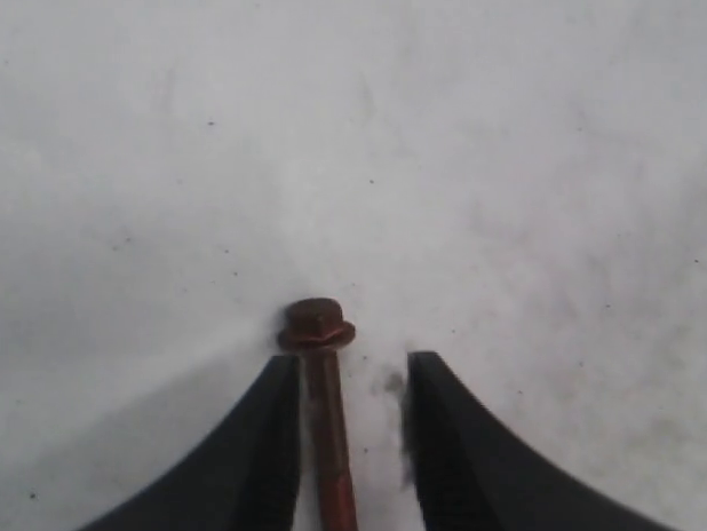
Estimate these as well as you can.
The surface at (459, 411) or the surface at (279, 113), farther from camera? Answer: surface at (279, 113)
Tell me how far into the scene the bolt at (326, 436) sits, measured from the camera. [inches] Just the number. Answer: 6.0
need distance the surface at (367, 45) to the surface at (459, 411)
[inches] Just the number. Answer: 4.1
